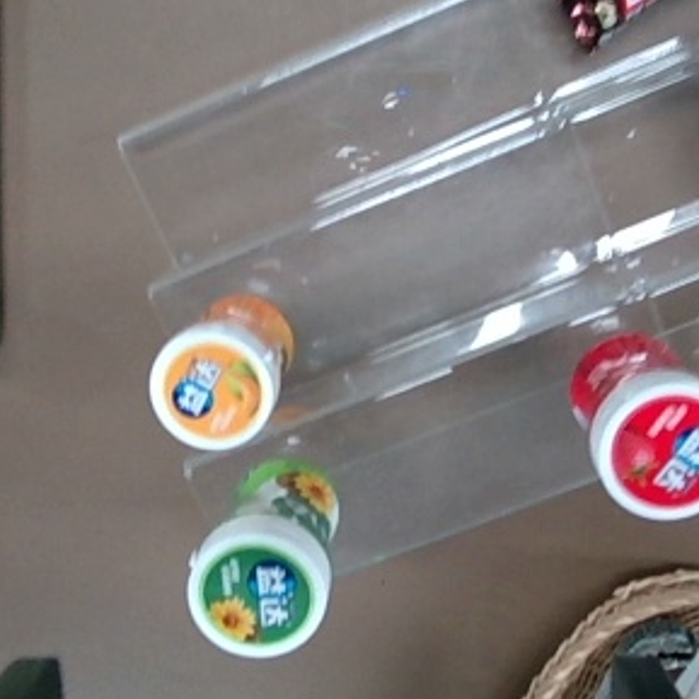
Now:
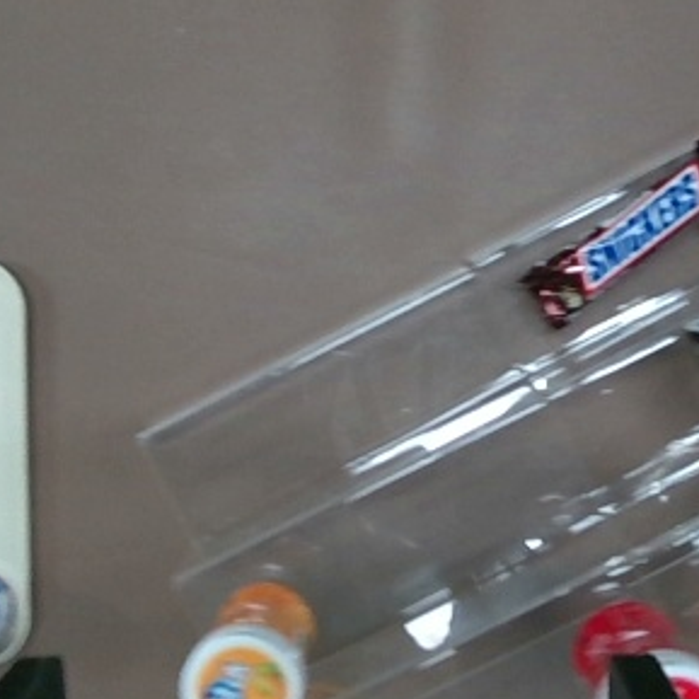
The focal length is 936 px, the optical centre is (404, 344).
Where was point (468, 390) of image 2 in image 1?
[481, 114]
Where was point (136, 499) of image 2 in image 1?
[113, 211]
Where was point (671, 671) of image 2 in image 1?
[673, 389]
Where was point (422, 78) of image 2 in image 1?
out of view
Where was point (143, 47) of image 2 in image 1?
out of view
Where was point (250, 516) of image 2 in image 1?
[235, 238]
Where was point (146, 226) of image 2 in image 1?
out of view
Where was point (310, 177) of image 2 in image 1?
out of view
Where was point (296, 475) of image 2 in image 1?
[286, 197]
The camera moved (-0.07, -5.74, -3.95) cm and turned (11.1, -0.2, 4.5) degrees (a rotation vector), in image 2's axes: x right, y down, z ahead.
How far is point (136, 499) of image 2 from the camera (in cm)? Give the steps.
In image 1: (113, 211)
Lens distortion: small
Corrected for the turn = (113, 211) rotated by (-11.1, 0.2, -4.5) degrees = (116, 416)
Disparity in y = 416 - 499 = -83 px
Pixels from centre = 416 - 344 = 72 px
Depth = (focal length * move down - pixels from centre * move ahead) / disparity = (936 * (-5.74) - 72 * (-3.95)) / (-83) = (-5372.64 - (-284.4)) / (-83) = -5088.24 / (-83) = 61.3 cm
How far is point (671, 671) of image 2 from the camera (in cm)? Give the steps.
In image 1: (673, 389)
Lens distortion: small
Corrected for the turn = (673, 389) rotated by (-11.1, 0.2, -4.5) degrees = (694, 552)
Disparity in y = 552 - 671 = -119 px
Pixels from centre = 552 - 344 = 208 px
Depth = (focal length * move down - pixels from centre * move ahead) / disparity = (936 * (-5.74) - 208 * (-3.95)) / (-119) = (-5372.64 - (-821.6)) / (-119) = -4551.04 / (-119) = 38.2 cm
